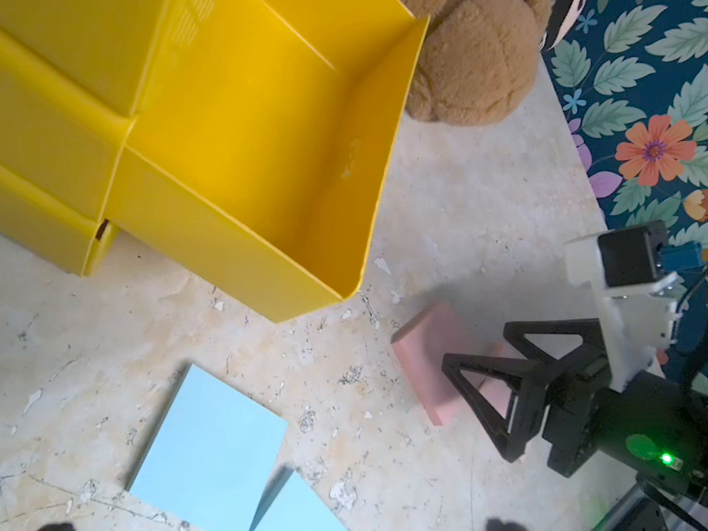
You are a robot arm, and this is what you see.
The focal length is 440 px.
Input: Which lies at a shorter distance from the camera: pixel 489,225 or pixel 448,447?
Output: pixel 448,447
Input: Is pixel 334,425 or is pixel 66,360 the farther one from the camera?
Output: pixel 334,425
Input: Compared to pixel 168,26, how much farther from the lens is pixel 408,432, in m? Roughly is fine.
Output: 0.26
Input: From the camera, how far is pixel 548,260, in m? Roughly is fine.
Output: 0.58
